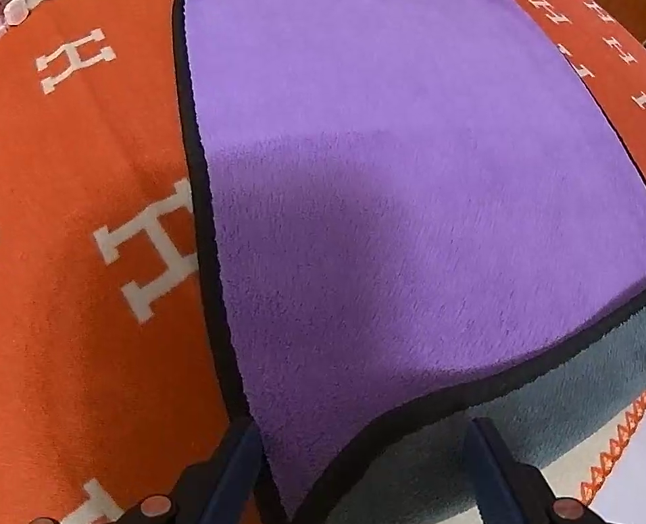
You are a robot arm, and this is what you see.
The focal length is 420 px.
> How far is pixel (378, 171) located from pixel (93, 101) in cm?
14.6 cm.
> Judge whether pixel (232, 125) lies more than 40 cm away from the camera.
Nope.
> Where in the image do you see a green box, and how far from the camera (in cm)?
I can't answer that: there isn't a green box in the photo.
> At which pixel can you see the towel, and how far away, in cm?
(394, 187), 17.5 cm
